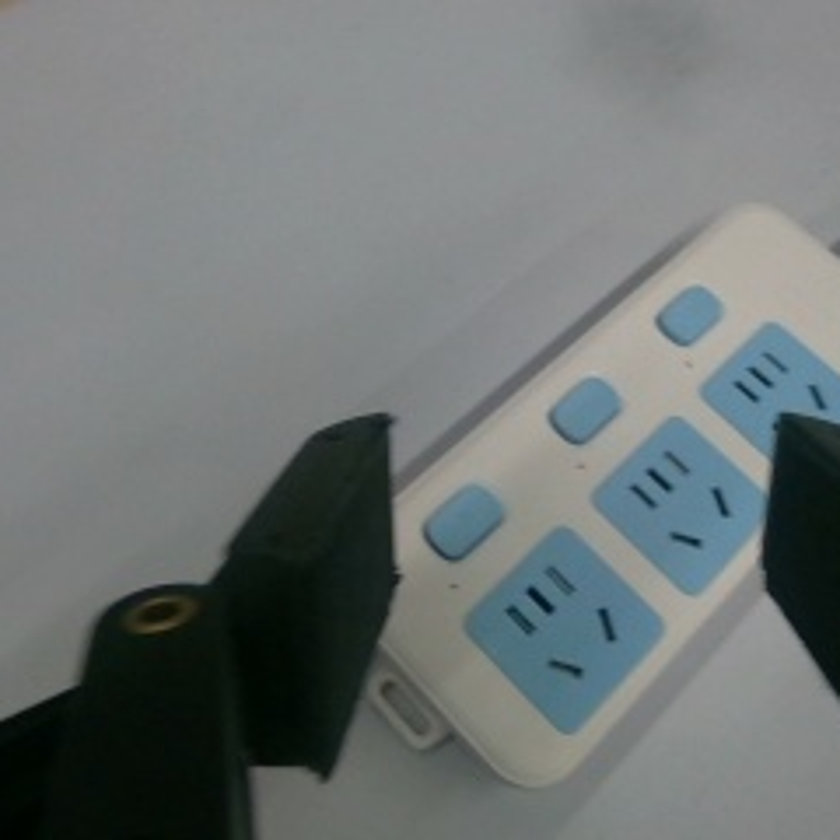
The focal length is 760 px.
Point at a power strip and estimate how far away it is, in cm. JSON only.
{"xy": [579, 519], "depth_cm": 18.0}
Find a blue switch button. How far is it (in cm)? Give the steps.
Position in the image: (467, 519)
Edge pixels: (435, 551), (492, 494)
Apparent span = sqrt((492 - 435)**2 + (551 - 494)**2) = 81 px
Actual span ~ 1.9 cm
Distance = focal length * actual span / apparent span = 760 * 1.9 / 81 = 17.8 cm
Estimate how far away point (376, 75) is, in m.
0.27
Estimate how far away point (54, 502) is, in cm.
19.8
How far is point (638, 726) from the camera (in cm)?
18.7
